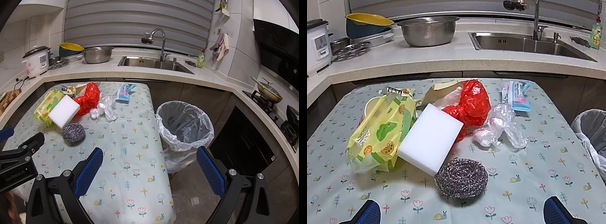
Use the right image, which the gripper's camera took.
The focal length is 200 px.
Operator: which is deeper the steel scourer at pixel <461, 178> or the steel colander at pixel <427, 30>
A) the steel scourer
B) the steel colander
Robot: B
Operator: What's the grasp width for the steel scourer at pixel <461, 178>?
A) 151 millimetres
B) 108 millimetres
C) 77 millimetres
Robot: C
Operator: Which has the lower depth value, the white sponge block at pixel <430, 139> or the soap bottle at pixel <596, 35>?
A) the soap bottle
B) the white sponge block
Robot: B
